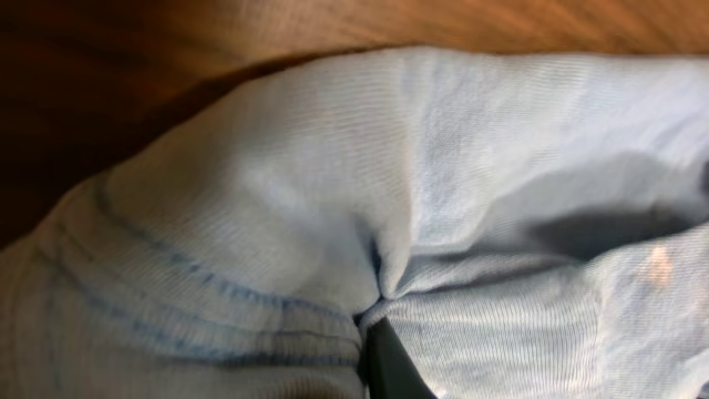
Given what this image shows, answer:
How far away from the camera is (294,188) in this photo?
2.87 inches

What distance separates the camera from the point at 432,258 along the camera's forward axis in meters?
0.10

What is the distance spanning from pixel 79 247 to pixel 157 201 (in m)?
0.01

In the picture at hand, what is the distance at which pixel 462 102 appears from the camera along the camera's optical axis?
0.292ft

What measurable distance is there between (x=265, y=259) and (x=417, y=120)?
1.83 inches

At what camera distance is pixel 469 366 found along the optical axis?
96 mm

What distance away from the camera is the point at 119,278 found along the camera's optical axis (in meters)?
0.06

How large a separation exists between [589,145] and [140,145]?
0.398 ft

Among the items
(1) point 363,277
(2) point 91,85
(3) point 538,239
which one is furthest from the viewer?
(3) point 538,239

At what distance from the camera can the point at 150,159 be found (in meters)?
0.07

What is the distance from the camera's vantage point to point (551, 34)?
9.3 cm

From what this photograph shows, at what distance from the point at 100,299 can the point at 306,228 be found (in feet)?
0.13

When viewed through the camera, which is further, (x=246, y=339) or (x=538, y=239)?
(x=538, y=239)

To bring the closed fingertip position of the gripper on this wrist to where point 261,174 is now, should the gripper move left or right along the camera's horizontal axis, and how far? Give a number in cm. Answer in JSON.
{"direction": "left", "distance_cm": 1.7}

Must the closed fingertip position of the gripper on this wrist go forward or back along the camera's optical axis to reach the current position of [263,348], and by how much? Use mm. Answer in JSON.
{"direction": "back", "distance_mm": 25}

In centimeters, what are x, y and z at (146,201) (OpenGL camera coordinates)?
(-3.8, 0.0, -6.5)

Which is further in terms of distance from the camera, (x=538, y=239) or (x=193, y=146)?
(x=538, y=239)

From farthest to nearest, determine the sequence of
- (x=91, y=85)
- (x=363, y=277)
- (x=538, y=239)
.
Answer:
(x=538, y=239)
(x=363, y=277)
(x=91, y=85)

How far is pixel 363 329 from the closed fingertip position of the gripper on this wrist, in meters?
0.01

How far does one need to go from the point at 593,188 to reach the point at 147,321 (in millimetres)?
127

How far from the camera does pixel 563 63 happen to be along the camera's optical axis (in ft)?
0.32

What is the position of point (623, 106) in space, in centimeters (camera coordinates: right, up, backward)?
(8.1, 2.8, -10.7)

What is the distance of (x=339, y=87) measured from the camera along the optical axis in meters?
0.07

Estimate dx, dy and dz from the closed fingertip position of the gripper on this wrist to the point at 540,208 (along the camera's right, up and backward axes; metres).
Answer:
(0.057, 0.031, -0.013)

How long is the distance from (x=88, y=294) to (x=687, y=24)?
0.17 m

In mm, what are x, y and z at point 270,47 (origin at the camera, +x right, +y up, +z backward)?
(-17, 31, -73)

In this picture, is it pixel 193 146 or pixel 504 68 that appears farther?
pixel 504 68
